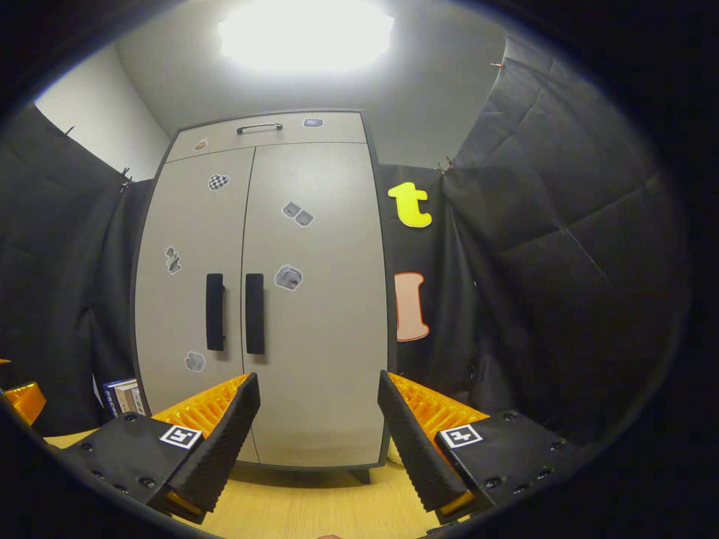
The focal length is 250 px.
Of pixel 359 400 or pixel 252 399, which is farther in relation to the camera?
pixel 359 400

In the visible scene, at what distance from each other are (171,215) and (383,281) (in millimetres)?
462

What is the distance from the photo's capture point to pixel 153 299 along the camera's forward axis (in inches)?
13.38

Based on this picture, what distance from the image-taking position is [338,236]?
421 millimetres

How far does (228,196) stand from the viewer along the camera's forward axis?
41.0 cm

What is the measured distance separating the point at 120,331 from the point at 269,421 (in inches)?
31.37

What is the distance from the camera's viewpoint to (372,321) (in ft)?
1.300

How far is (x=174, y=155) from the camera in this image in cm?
41.3

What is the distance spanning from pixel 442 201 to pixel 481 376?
0.851 m

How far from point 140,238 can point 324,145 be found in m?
0.482

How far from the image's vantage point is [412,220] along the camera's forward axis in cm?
104.2

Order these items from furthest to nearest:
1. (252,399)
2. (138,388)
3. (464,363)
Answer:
1. (464,363)
2. (138,388)
3. (252,399)

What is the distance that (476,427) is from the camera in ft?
0.230

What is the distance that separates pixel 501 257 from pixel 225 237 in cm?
76.0

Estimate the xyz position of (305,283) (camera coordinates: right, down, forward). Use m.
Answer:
(-0.089, 0.026, 0.394)

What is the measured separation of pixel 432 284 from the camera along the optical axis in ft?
3.451

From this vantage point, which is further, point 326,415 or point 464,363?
point 464,363

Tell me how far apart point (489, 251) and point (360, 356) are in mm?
611

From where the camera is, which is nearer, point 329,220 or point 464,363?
point 329,220

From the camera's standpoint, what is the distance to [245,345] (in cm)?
35.5

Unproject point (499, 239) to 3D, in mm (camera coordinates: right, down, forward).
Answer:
(447, -106, 664)

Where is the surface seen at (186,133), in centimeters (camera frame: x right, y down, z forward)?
(-45.9, -44.7, 43.4)

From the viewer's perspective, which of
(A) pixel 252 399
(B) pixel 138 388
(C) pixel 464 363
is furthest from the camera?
(C) pixel 464 363
